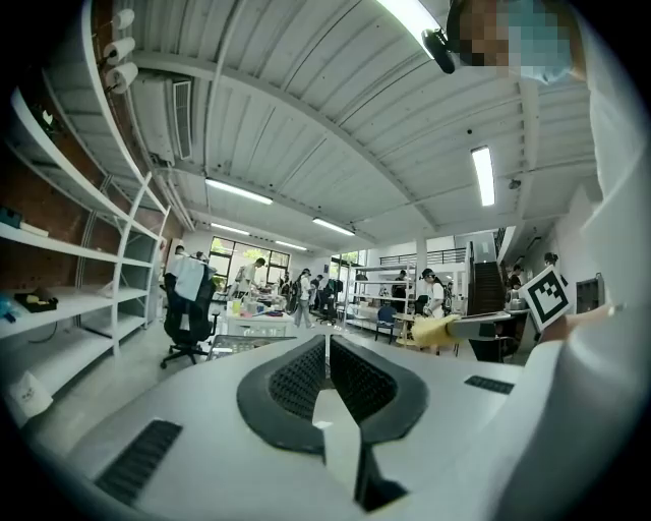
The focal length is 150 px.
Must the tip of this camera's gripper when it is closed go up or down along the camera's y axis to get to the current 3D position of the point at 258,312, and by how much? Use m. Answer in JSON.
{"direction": "down", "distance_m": 0.456}

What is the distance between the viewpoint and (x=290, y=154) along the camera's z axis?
6.408 ft

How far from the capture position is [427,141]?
4.576ft

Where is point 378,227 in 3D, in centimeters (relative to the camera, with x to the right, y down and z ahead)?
(143.1, -88.6, 398.7)

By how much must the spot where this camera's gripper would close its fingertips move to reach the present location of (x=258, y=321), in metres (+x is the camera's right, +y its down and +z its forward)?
(-0.571, 0.460, 1.069)

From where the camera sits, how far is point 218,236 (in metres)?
4.795

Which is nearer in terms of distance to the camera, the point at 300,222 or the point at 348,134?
the point at 348,134

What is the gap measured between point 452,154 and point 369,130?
1.146m

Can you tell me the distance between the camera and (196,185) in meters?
2.627

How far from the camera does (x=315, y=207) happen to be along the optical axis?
3.416 m

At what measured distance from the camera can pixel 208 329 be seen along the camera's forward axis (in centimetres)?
129.4

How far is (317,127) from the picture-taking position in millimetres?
1311

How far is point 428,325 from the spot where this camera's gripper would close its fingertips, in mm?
188

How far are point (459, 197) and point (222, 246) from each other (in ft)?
22.147

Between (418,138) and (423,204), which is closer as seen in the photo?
(418,138)

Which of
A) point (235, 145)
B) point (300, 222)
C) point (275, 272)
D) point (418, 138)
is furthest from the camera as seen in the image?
point (275, 272)

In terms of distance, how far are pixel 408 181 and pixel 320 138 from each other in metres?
1.517

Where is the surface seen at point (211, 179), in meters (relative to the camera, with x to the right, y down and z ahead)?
(-1.811, -1.271, 1.923)

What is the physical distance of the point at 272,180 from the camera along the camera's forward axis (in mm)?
2571

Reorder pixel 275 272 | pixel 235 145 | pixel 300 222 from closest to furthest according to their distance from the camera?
1. pixel 235 145
2. pixel 300 222
3. pixel 275 272

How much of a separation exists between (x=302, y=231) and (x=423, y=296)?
153.69 inches

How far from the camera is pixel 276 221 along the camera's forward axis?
426.7cm

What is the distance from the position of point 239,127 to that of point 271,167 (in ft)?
2.694

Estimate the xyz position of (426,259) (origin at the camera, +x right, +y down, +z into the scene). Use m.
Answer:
(2.559, -0.001, 3.500)

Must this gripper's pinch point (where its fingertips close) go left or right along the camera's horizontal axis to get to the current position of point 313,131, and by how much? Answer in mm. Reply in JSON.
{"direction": "left", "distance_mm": 159}

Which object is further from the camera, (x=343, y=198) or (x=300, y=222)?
(x=300, y=222)

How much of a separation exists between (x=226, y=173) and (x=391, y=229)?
4.085 meters
